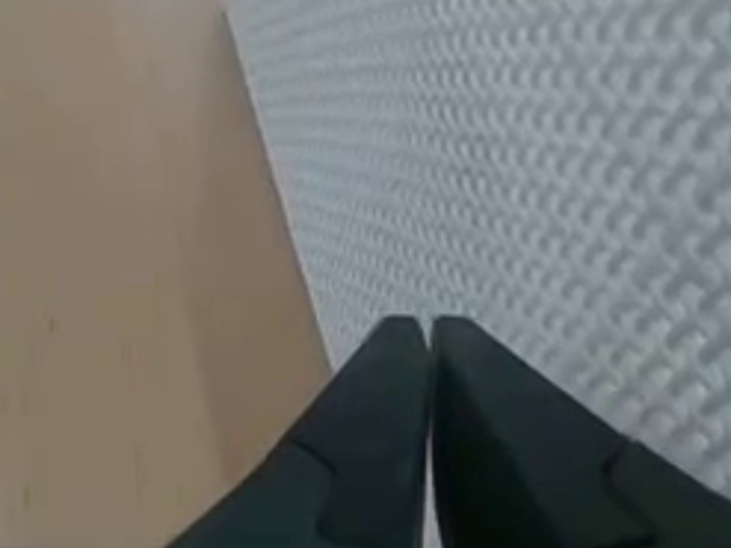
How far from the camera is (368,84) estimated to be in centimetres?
19.0

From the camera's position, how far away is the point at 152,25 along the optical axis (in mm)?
297

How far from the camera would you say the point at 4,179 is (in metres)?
0.25

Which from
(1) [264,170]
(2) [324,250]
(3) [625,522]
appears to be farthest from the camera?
(1) [264,170]

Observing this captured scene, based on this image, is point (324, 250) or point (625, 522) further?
point (324, 250)

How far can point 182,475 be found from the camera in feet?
0.71

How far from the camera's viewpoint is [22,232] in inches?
9.52

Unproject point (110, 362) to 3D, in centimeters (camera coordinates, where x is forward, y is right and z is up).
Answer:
(22.7, -6.1, -2.1)

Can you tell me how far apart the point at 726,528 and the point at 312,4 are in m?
0.17

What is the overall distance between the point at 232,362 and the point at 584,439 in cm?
16.7

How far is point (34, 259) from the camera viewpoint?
9.38 inches

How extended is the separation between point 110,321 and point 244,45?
0.10 m

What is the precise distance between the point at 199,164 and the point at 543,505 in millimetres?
217

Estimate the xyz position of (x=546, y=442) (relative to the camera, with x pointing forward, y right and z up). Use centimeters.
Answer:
(7.5, 1.4, -1.3)

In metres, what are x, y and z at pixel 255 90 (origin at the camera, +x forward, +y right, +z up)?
(0.271, -0.032, 0.053)

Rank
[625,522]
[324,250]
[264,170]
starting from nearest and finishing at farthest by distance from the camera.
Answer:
[625,522]
[324,250]
[264,170]

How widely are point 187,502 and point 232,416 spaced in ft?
0.08

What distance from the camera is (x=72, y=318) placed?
23.1cm

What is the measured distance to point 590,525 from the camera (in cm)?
6.3

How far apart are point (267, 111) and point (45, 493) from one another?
0.12 m

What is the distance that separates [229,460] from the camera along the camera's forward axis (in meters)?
0.22
